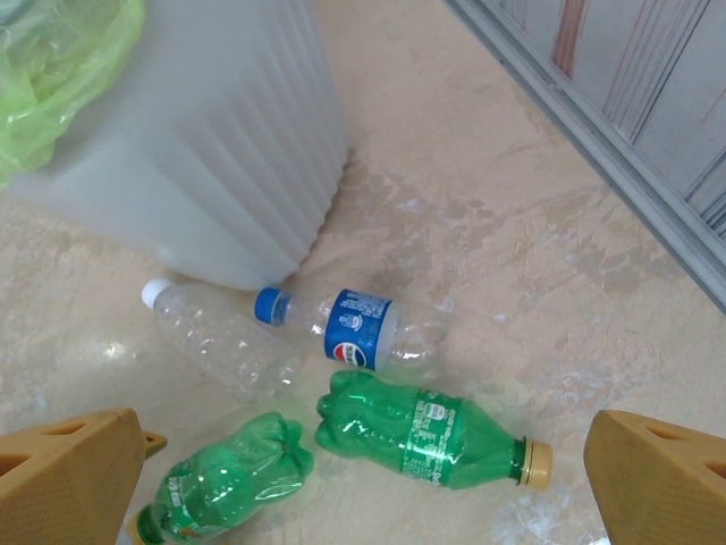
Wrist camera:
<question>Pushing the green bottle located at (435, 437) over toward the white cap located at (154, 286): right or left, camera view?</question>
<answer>left</answer>
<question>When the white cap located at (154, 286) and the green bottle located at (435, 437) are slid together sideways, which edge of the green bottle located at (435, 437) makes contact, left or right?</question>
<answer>left</answer>
